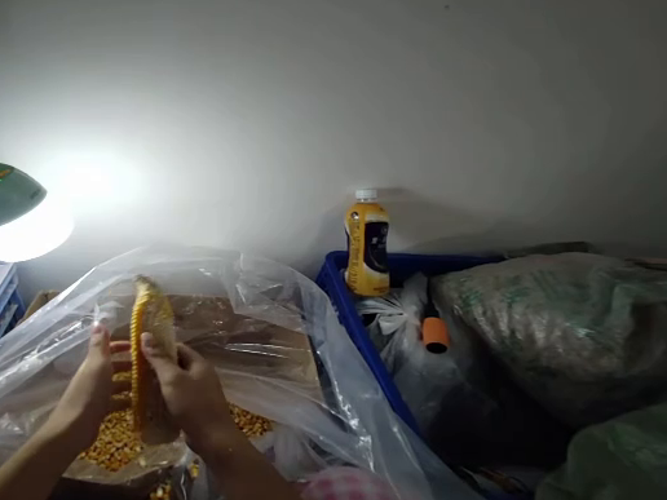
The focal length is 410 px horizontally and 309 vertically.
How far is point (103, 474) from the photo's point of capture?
1.405ft

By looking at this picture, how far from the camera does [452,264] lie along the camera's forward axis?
849mm

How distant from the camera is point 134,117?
2.006 ft

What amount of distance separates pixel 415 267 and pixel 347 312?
247 mm

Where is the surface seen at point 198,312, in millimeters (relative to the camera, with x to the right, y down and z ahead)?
(-231, 147, 688)

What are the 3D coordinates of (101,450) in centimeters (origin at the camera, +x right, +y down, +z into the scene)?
(-36.0, 42.7, 60.2)

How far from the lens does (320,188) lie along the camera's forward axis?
0.92 meters

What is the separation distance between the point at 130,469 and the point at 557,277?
63.2 centimetres

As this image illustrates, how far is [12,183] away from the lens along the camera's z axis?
315 mm

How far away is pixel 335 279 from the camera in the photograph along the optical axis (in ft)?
2.28

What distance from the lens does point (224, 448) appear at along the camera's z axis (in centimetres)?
28.9

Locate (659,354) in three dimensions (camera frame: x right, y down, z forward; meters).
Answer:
(0.332, 0.144, 0.578)

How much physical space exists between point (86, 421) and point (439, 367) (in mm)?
465

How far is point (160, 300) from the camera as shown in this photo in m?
0.35

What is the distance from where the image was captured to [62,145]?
0.53 metres

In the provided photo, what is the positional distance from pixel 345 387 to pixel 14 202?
0.41 meters
